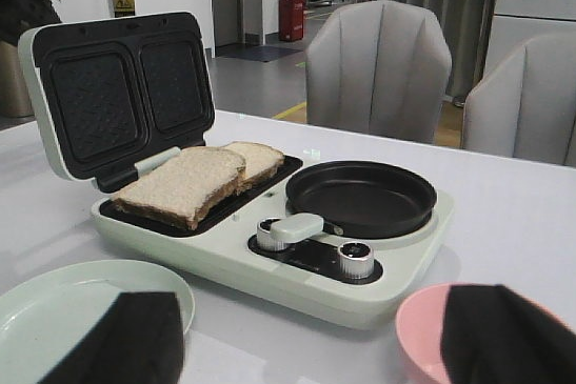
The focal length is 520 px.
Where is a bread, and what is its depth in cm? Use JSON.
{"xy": [178, 194], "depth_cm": 54.7}
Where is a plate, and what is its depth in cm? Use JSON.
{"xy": [33, 325], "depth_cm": 46.8}
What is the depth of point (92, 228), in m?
0.641
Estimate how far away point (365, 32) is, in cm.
179.5
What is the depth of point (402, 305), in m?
0.412
